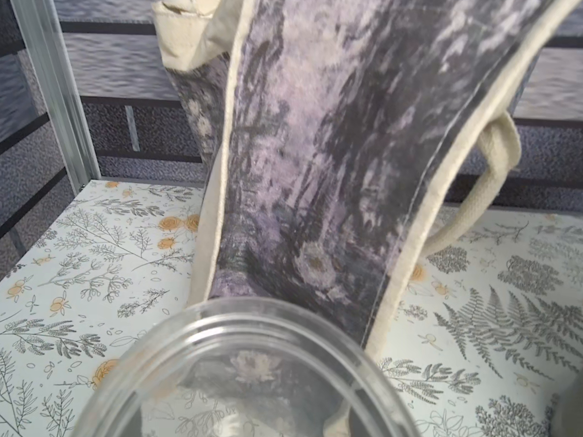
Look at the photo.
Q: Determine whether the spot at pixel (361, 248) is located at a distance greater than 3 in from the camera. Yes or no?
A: Yes
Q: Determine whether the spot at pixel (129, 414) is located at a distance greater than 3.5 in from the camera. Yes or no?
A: No
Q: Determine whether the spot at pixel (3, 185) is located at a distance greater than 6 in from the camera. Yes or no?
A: Yes
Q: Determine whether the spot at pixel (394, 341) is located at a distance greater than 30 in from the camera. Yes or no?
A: No
